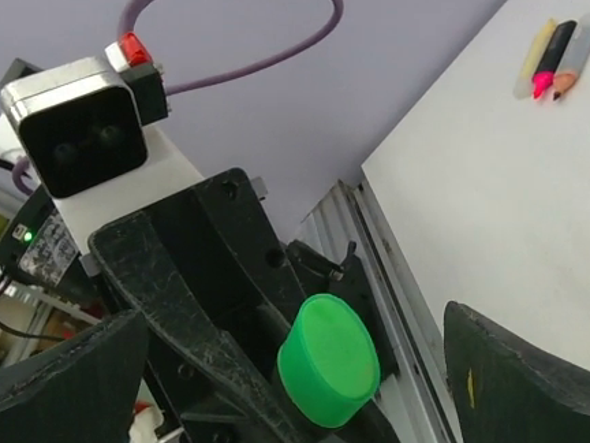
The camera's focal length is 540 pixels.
Pixel 200,233 — depth?
8.3 inches.

How much distance lies between pixel 200,233 and pixel 22,316, point to point?
96.6 inches.

Which one is closer to the lens, pixel 22,316 or pixel 243,261, in this image?
Pixel 243,261.

depth of pixel 419,131
28.0 inches.

Compared with pixel 74,85, is pixel 499,410 farther from the camera? True or false?
False.

Please report the distance between the lens and pixel 411,296.
21.6 inches.

Judging from the image, how far is pixel 499,410 from pixel 419,131?
25.3 inches.

